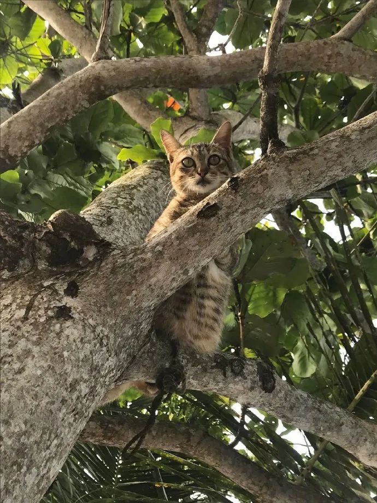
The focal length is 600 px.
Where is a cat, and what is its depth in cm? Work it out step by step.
Location: (214, 278)
Edge pixels: (153, 394), (223, 123)
Apparent size = sqrt((223 - 153)^2 + (394 - 123)^2) = 280 px
Physical size: about 45.2 cm
Distance from the camera = focal length * physical size / apparent size = 600 * 45.2 / 280 = 96.9 cm
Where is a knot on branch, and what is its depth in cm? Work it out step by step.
Location: (266, 375)
Edge pixels: (262, 360), (270, 392)
Apparent size = sqrt((270 - 262)^2 + (392 - 360)^2) = 33 px
Physical size: about 4.7 cm
Distance from the camera = focal length * physical size / apparent size = 600 * 4.7 / 33 = 85.5 cm
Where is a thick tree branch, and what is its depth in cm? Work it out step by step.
Location: (269, 402)
Edge pixels: (144, 354), (376, 439)
Apparent size = sqrt((376 - 144)^2 + (439 - 354)^2) = 247 px
Physical size: about 34.9 cm
Distance from the camera = focal length * physical size / apparent size = 600 * 34.9 / 247 = 84.8 cm
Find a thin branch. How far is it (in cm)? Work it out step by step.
Location: (296, 237)
Edge pixels: (276, 210), (321, 270)
Apparent size = sqrt((321 - 276)^2 + (270 - 210)^2) = 75 px
Physical size: about 16.3 cm
Distance from the camera = focal length * physical size / apparent size = 600 * 16.3 / 75 = 130.4 cm
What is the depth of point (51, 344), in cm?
60.3
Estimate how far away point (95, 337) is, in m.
0.630
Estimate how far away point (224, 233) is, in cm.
69.7
